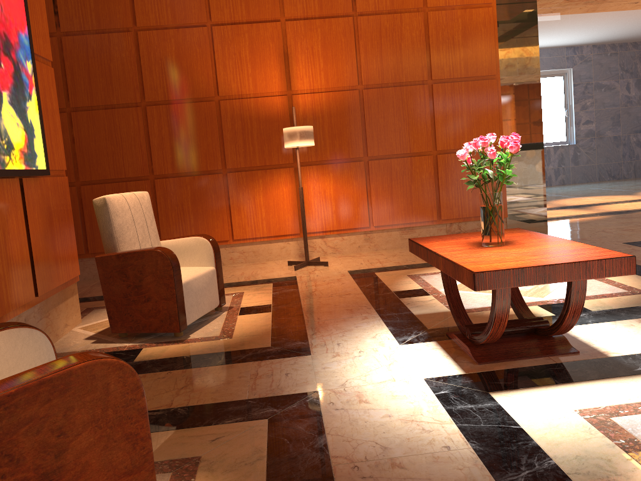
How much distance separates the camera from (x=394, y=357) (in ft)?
9.60

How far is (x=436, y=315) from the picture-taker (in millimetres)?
3635

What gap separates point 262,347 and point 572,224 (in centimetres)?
534

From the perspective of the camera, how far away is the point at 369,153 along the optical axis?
630 cm

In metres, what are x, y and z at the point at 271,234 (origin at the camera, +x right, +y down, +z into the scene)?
(-0.56, 0.18, 6.30)

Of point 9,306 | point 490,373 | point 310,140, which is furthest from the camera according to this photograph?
point 310,140

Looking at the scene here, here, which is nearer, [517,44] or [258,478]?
[258,478]

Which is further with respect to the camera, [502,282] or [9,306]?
[9,306]

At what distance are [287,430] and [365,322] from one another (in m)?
1.46

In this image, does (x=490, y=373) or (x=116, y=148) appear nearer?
(x=490, y=373)

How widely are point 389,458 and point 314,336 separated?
149 centimetres

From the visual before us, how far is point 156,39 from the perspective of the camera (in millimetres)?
6010

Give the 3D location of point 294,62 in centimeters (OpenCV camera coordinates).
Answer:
(-29, -173, 615)

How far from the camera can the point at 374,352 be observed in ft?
9.93

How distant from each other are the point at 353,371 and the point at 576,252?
1.21 m

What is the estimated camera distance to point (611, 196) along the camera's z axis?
10.3 meters

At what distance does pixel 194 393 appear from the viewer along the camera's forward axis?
8.78 feet

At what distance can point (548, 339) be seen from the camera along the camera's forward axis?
288cm

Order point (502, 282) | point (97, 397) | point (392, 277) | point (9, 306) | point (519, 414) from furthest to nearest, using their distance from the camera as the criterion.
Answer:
point (392, 277) > point (9, 306) > point (502, 282) > point (519, 414) > point (97, 397)

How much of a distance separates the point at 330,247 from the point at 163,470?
4504 mm

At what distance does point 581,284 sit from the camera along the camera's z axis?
255 cm

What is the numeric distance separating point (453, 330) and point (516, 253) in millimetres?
805

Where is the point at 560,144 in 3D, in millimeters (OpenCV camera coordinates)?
(6210, -1896, 14349)
